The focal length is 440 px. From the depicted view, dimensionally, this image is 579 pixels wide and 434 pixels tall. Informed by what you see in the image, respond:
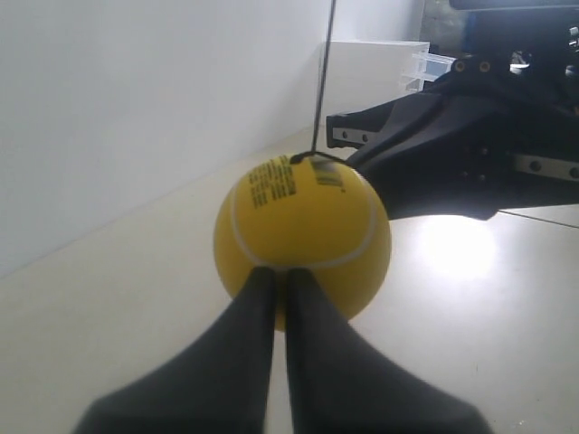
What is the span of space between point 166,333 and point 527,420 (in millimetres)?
323

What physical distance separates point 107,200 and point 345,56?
75.8 cm

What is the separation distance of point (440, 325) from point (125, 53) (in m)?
0.501

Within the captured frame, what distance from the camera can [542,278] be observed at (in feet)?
1.834

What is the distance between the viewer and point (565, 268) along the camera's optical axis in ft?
1.923

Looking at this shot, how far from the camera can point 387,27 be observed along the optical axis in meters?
1.570

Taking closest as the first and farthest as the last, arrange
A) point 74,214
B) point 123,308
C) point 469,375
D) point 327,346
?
point 327,346
point 469,375
point 123,308
point 74,214

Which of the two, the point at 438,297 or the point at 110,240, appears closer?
the point at 438,297

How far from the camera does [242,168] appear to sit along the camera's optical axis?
0.885 meters

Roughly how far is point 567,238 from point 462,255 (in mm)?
194

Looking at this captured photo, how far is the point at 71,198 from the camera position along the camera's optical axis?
567mm

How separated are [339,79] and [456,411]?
117.7 centimetres

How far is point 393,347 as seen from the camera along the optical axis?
1.412 ft

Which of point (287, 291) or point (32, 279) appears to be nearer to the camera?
point (287, 291)

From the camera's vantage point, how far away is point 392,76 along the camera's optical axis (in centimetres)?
113.4

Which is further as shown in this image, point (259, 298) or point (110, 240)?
point (110, 240)

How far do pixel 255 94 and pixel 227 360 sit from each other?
34.29 inches

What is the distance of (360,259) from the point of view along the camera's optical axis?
12.7cm

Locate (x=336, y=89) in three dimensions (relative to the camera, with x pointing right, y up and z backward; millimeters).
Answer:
(131, 286, -1190)

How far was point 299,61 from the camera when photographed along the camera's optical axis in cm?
104.1

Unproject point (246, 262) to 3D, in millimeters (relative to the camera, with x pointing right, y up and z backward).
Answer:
(-12, -19, -126)

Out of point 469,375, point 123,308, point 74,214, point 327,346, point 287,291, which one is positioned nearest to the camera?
point 327,346

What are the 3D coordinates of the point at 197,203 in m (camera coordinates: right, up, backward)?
(-0.146, -0.011, -0.721)
